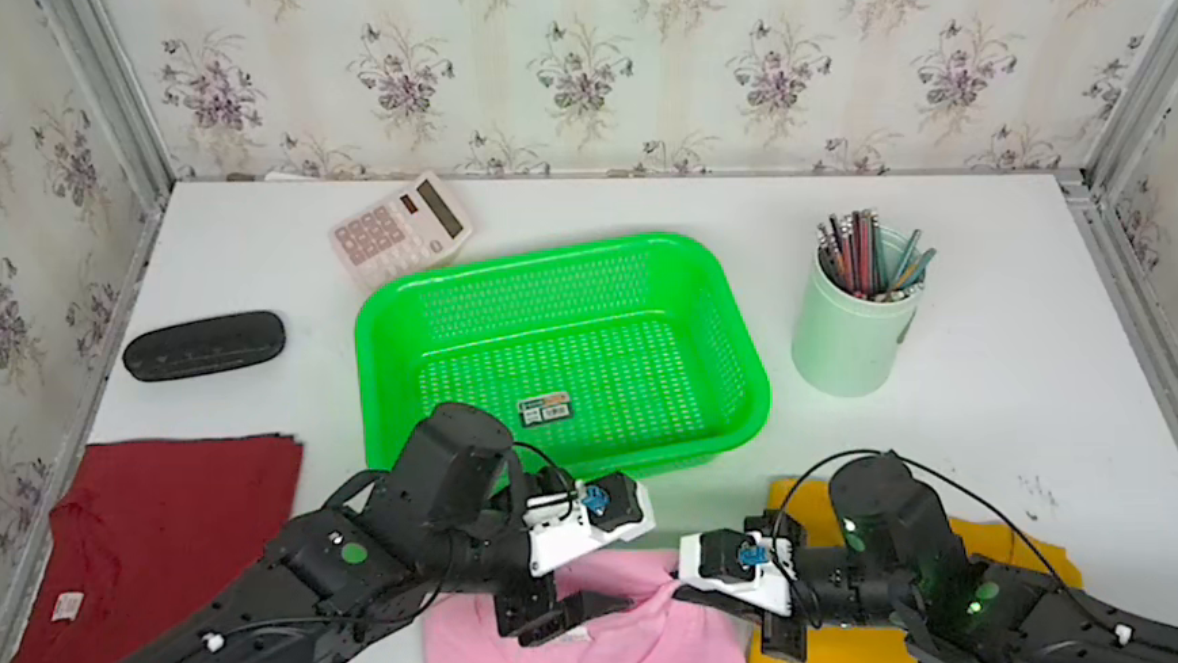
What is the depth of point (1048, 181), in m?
1.246
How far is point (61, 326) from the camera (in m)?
1.065
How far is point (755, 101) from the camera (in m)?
1.196
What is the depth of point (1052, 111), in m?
1.207
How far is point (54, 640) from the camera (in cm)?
86.0
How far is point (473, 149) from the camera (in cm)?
124.5
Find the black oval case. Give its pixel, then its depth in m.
(210, 342), 1.037 m
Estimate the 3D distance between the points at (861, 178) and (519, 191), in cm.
43.8
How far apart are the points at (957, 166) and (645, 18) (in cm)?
46.0
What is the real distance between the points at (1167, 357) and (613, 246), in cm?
64.0
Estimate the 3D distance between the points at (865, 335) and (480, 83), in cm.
52.9
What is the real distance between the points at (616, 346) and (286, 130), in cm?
50.0
